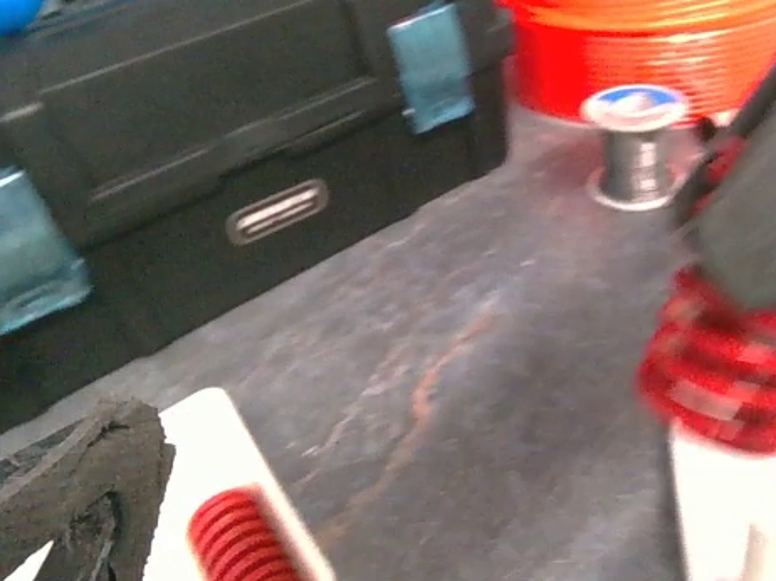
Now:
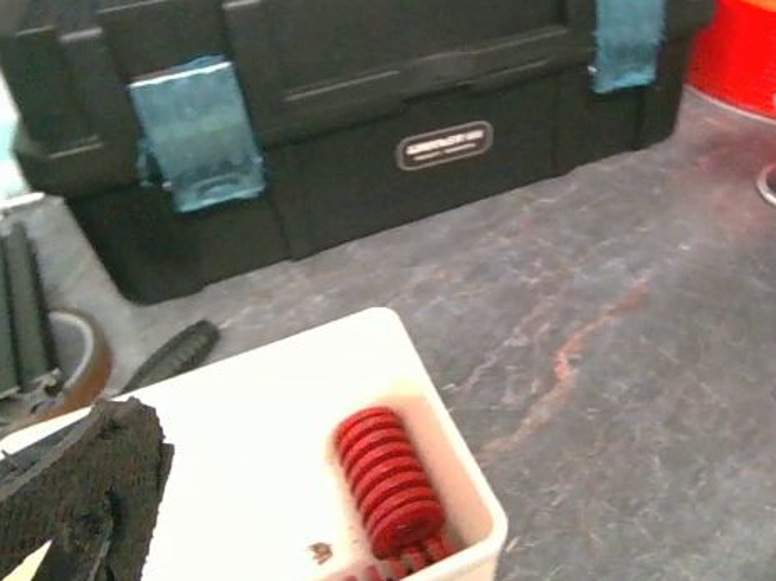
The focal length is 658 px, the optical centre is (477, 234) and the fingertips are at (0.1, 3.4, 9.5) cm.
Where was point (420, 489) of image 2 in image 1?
[272, 564]
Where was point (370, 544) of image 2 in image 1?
out of view
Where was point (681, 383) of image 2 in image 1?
[532, 395]
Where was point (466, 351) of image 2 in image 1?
[325, 411]
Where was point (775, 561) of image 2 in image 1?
[630, 546]
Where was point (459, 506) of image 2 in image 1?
[304, 572]
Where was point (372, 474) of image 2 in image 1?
[223, 560]
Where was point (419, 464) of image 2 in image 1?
[270, 538]
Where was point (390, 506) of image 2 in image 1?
out of view
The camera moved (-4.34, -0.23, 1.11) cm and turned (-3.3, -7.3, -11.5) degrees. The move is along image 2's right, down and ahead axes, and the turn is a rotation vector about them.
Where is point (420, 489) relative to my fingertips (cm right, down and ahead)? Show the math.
In image 1: (272, 564)
Lens distortion: small
Corrected for the turn = (272, 564) rotated by (3.3, 7.3, 11.5) degrees = (311, 471)
Shift in x = 311 − 420 = -109 px
Pixels from centre = 311 − 477 = -166 px
Depth = (focal length × move right − pixels from centre × move ahead) / shift = (658 × (-4.34) − (-166) × 1.11) / (-109) = (-2855.72 − (-184.26)) / (-109) = -2671.46 / (-109) = 24.5 cm
Right of the camera = (x − centre x) × depth / focal length = (420 − 477) × 24.5 / 658 = -2.1 cm
Down from the camera = (y − centre y) × depth / focal length = (489 − 234) × 24.5 / 658 = 9.5 cm
From the fingertips = (right, down, depth) − fingertips = (-2.1, 9.5, 24.5) − (0.1, 3.4, 9.5) = (-2.2, 6.1, 15.0) cm
Would closing now pinch that exact spot? no
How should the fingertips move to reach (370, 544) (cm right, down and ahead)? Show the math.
In image 1: out of view, so can't triangulate
Depth by eye ≈ 23.7 cm
Right of the camera = (x − centre x) × depth / focal length = (370 − 477) × 23.7 / 658 = -3.9 cm
Down from the camera = (y − centre y) × depth / focal length = (544 − 234) × 23.7 / 658 = 11.2 cm
From the fingertips = (right, down, depth) − fingertips = (-3.9, 11.2, 23.7) − (0.1, 3.4, 9.5) = (-4.0, 7.8, 14.2) cm
Would closing now pinch that exact spot? no
